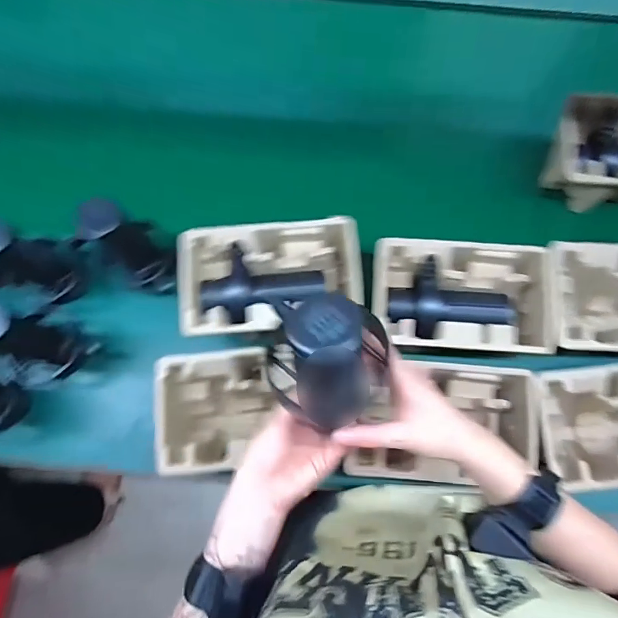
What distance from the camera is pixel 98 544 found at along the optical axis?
52.18 inches

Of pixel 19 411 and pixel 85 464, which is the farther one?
pixel 85 464

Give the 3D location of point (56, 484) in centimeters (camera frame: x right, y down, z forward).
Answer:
(-68.0, 48.4, 124.5)

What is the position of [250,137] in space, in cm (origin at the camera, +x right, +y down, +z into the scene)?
(-11.2, -34.5, 96.4)

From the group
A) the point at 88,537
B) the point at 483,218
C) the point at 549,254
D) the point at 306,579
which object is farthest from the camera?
the point at 88,537

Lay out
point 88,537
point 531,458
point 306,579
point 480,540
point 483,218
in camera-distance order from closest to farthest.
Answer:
point 306,579 → point 480,540 → point 531,458 → point 483,218 → point 88,537

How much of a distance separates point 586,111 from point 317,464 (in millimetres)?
644

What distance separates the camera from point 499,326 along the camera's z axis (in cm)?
55.5

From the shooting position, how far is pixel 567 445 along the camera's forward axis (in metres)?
0.60

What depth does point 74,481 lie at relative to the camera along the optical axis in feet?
4.14

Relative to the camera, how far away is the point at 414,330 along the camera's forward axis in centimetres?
56.3

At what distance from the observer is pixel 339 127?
0.96m

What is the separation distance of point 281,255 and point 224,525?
1.175ft

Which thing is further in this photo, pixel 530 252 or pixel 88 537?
pixel 88 537

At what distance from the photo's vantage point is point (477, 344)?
1.808ft

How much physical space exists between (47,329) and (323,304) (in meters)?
0.47

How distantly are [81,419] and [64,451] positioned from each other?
5.5 centimetres

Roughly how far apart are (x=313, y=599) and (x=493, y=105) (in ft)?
2.77

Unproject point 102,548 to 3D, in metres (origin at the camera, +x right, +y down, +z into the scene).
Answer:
(-0.601, 0.713, 1.323)

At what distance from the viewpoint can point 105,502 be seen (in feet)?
4.28

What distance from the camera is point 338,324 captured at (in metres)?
0.30

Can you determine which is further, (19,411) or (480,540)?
(19,411)

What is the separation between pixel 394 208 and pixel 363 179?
9.1 centimetres
